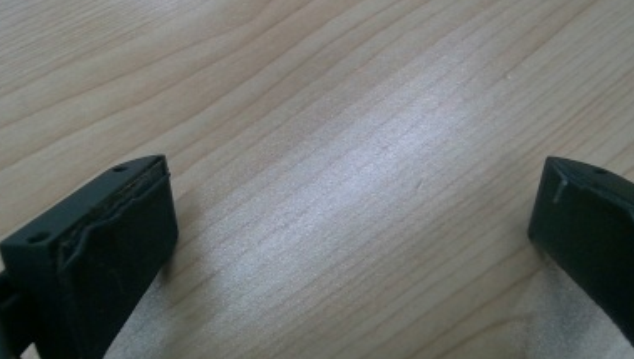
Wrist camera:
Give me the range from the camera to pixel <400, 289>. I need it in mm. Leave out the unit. 92
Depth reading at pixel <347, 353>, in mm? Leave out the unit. 86
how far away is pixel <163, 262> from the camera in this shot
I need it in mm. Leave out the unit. 90
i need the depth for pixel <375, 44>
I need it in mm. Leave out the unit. 121
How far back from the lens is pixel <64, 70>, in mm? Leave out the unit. 117
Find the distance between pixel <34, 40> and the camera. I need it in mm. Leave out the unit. 122
